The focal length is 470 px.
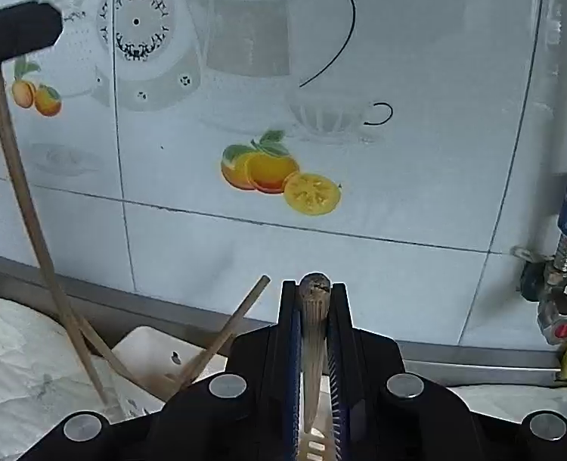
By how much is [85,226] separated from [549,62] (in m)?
0.443

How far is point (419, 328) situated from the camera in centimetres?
42.2

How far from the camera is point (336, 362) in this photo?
0.308 feet

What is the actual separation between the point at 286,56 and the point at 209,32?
0.062m

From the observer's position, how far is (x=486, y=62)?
297 mm

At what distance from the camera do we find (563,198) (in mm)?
332

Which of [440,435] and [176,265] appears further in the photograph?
[176,265]

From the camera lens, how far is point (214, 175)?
0.386 metres

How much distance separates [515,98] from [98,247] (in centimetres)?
40.8

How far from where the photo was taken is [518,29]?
27.9cm

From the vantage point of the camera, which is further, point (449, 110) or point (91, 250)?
point (91, 250)

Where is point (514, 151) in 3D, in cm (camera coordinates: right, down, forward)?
(17.8, -5.7, 32.4)

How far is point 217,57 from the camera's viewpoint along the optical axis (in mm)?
336

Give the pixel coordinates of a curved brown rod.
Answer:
(35, 241)

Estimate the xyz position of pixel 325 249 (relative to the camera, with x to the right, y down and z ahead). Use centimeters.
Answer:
(3.6, 1.6, 39.9)

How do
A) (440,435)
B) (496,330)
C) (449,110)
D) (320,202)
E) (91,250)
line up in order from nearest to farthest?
(440,435), (449,110), (320,202), (496,330), (91,250)

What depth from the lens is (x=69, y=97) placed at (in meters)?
0.377

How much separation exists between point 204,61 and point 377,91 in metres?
0.135
